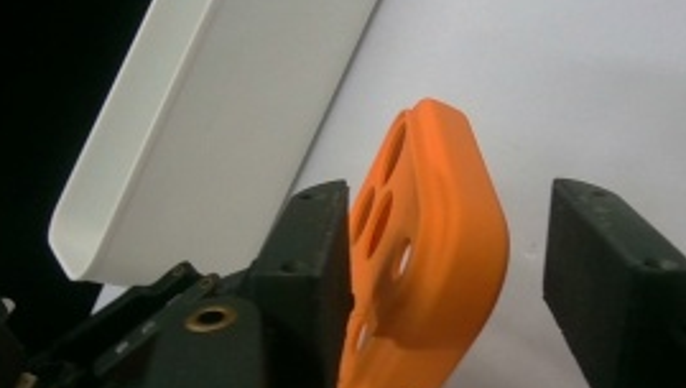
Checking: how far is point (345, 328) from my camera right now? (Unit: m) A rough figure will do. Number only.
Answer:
0.10
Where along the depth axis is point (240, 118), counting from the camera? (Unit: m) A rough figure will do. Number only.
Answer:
0.33
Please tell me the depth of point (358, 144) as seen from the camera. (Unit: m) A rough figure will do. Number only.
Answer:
0.33
